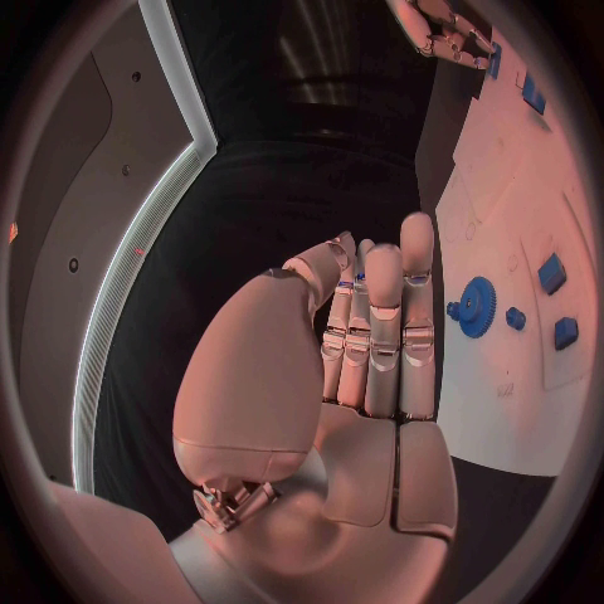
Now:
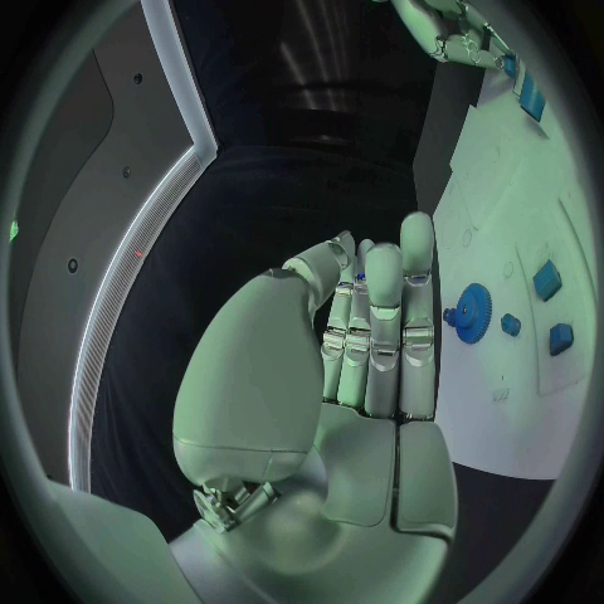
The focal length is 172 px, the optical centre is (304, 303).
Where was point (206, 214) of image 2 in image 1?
[207, 210]
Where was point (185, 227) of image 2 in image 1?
[186, 223]
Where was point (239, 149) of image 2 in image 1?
[239, 144]
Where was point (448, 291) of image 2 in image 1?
[451, 284]
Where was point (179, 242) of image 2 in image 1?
[180, 239]
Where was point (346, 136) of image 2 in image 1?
[347, 130]
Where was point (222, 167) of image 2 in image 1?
[222, 163]
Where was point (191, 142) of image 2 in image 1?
[191, 139]
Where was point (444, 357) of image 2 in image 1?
[448, 352]
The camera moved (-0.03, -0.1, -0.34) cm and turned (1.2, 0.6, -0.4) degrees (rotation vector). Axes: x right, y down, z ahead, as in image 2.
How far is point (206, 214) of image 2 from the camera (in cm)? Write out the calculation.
In image 1: (207, 210)
Lens distortion: too large to triangulate
Depth ≈ 91.8 cm
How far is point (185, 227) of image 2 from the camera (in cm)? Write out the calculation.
In image 1: (186, 223)
Lens distortion: too large to triangulate
Depth ≈ 90.2 cm
